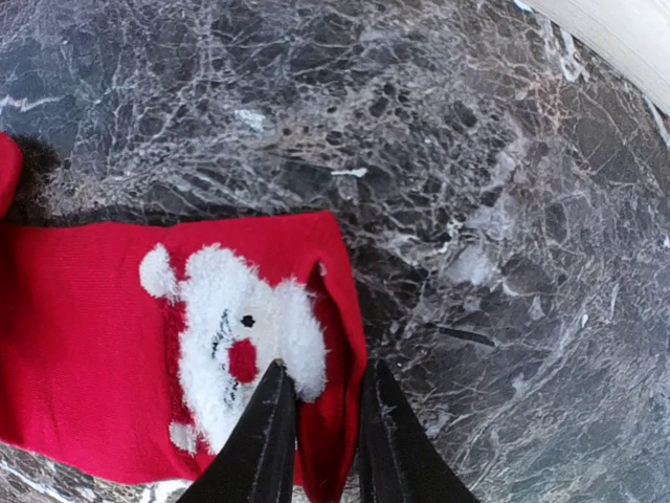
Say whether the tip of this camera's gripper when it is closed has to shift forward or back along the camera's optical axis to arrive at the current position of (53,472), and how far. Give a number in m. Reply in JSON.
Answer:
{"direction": "forward", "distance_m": 0.025}

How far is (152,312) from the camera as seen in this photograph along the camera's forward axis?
8.5 cm

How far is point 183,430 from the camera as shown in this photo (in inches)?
3.42

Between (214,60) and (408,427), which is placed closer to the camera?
(408,427)

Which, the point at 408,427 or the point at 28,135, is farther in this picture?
the point at 28,135

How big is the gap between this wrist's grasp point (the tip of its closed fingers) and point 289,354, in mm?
11

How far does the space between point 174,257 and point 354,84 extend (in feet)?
0.207

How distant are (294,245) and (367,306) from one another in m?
0.025

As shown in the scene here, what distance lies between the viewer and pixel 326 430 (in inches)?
3.32

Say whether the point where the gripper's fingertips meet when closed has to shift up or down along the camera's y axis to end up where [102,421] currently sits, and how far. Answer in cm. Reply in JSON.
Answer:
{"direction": "down", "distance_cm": 2.2}

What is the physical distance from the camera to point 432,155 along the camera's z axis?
0.086 meters

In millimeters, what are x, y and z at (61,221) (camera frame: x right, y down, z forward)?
(-84, -10, 93)

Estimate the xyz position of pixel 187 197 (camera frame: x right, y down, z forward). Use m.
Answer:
(-0.036, -0.015, 0.090)

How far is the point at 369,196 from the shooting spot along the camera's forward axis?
88 millimetres

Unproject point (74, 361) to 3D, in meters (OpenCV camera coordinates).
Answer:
(-0.075, 0.033, 0.087)

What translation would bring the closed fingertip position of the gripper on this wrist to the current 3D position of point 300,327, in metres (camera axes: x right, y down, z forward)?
(-0.007, -0.012, 0.003)

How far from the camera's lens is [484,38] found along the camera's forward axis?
0.081 meters

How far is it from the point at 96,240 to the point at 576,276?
0.137m

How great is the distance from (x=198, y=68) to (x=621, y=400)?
0.174 m

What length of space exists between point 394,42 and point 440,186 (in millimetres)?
40

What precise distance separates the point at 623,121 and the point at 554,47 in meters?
0.032

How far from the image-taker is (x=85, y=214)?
0.092m

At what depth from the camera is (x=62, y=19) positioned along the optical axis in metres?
0.086

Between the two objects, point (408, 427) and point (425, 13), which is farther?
point (425, 13)

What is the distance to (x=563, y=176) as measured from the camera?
0.276 ft
